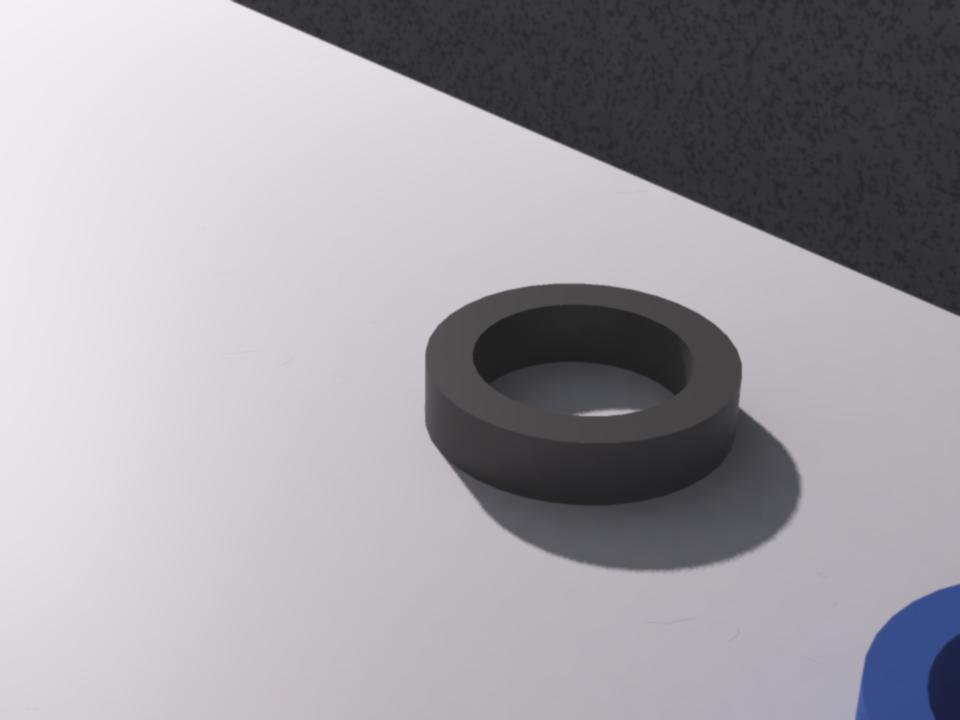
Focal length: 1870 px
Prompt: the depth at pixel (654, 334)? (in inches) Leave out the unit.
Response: 26.3

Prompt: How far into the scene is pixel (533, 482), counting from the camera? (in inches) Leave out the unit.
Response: 23.9

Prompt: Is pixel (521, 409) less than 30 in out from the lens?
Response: Yes.

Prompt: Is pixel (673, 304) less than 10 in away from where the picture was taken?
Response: No.

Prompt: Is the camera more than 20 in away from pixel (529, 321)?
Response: Yes.

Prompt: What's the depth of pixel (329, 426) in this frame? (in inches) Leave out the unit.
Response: 25.4

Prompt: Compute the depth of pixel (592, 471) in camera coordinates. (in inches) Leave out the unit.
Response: 23.7

